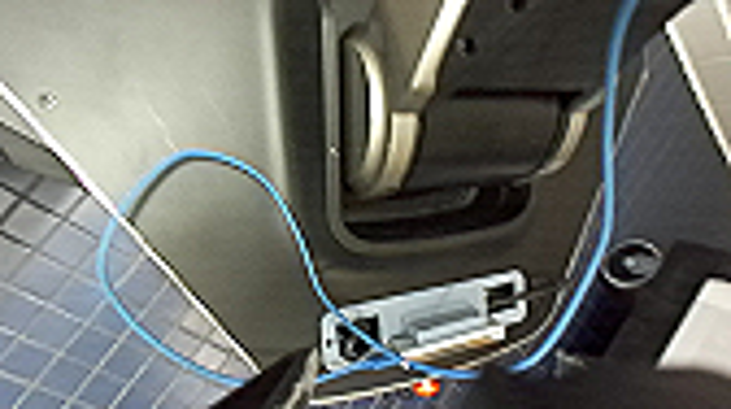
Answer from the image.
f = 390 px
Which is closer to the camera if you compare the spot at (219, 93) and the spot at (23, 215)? the spot at (219, 93)
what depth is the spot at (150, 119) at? 268 mm
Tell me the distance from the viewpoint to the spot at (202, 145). 283 mm
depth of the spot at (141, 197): 267 mm
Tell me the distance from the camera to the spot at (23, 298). 519 mm
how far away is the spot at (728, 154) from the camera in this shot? 1172 mm
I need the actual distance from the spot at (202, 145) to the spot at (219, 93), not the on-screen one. 40 mm
